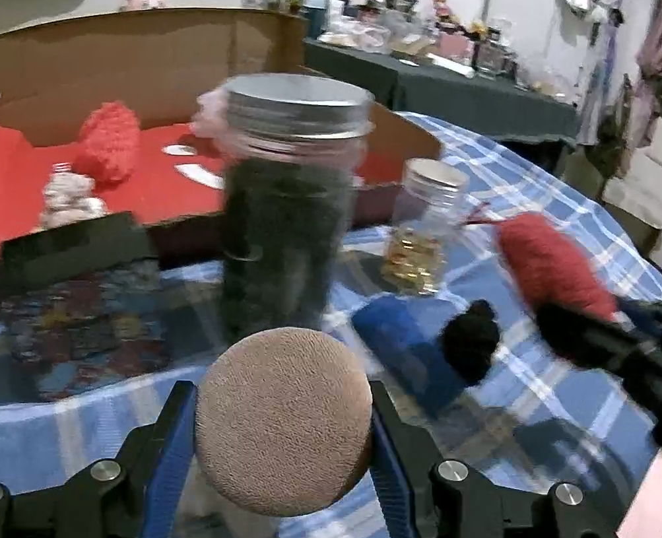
Input: What depth would a depth sensor at the camera report for the spot at (507, 51)?
(A) 685 millimetres
(B) 1360 millimetres
Output: B
Input: What depth would a depth sensor at the camera report for the spot at (437, 173)?
(A) 227 millimetres
(B) 454 millimetres
Output: A
Input: What depth would a depth sensor at the camera report for the spot at (0, 20)?
(A) 699 millimetres
(B) 1337 millimetres
Output: A
Input: What depth would a depth sensor at the camera report for the spot at (59, 111)?
(A) 488 millimetres
(B) 725 millimetres
(C) 328 millimetres
Output: C
Input: What depth would a depth sensor at the camera report for the spot at (394, 53)?
(A) 1113 millimetres
(B) 566 millimetres
Output: A
Input: What depth would a depth sensor at the camera report for the spot at (319, 101)?
(A) 209 millimetres
(B) 78 millimetres
(C) 343 millimetres
(D) 127 millimetres
Output: D
Input: Would you say the spot at (220, 497) sits under 60 millimetres away from the camera?
(A) No
(B) Yes
Output: A
